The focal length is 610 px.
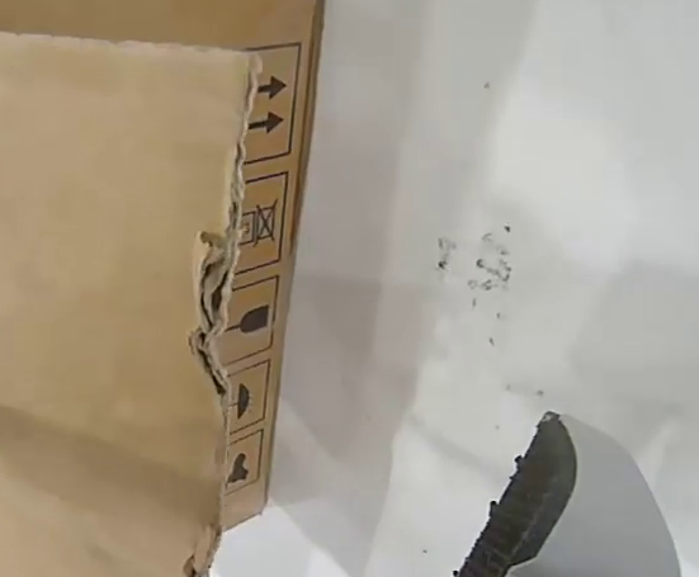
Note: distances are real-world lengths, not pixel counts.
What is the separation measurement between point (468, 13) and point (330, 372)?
12.6 cm

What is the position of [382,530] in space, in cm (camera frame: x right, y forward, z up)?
(1.2, 23.0, -9.3)

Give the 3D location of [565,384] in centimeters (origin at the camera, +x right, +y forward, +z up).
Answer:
(5.1, 15.9, -2.4)

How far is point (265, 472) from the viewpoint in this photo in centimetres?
28.5

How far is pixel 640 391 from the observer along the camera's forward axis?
0.147m

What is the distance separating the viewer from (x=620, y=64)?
13.6 cm

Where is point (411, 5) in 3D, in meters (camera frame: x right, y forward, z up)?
(0.013, 0.168, 0.069)

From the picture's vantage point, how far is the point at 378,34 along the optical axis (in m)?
0.178

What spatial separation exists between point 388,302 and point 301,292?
46 millimetres

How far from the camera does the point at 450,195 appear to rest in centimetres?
17.5

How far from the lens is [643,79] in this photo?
134 millimetres

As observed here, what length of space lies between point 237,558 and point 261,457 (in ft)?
0.384

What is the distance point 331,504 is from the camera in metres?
0.254

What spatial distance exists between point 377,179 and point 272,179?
0.121 ft

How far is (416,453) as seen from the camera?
207 millimetres

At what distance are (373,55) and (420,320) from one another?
7.5 cm

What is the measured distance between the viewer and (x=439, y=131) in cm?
17.2

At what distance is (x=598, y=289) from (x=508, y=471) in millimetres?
60
